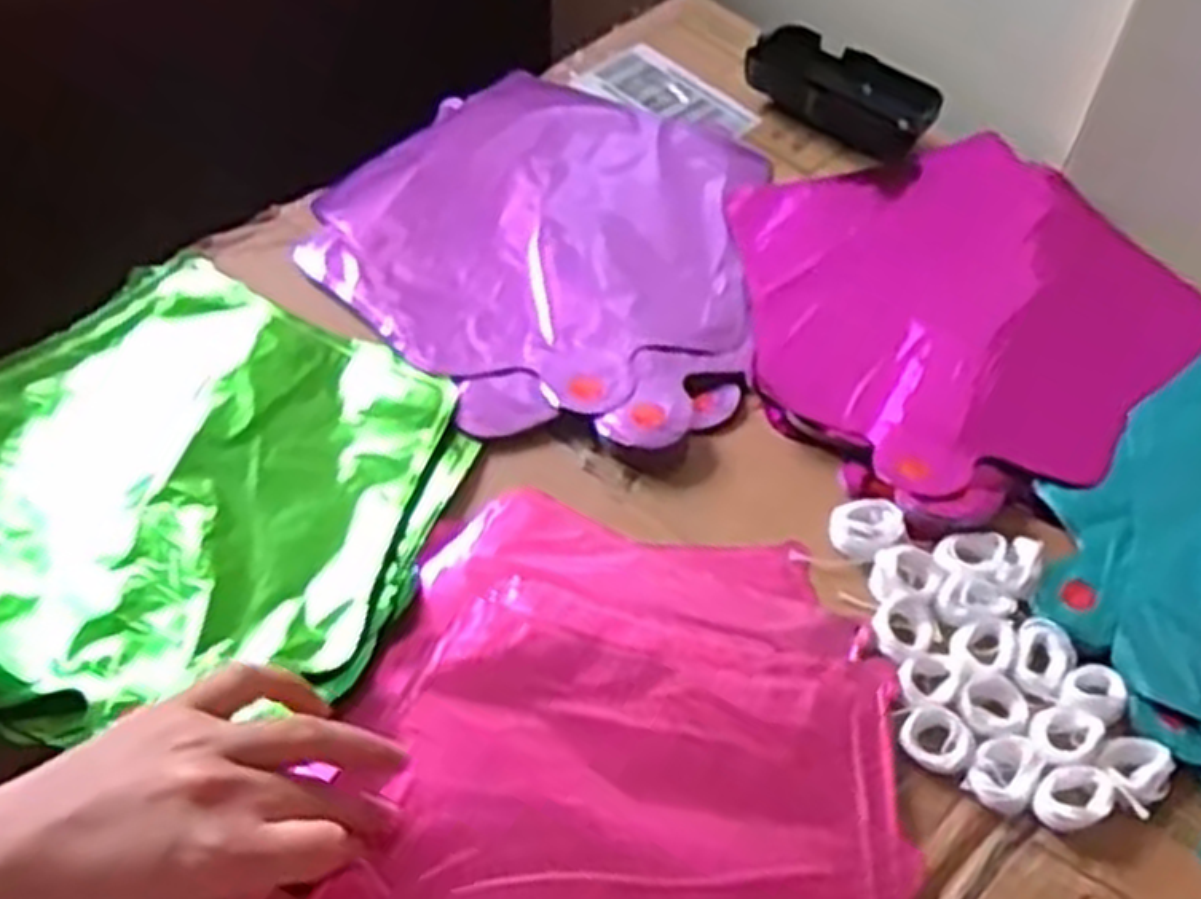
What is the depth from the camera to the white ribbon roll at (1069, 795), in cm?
47.2
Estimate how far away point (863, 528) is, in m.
0.536
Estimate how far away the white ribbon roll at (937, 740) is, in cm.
48.2
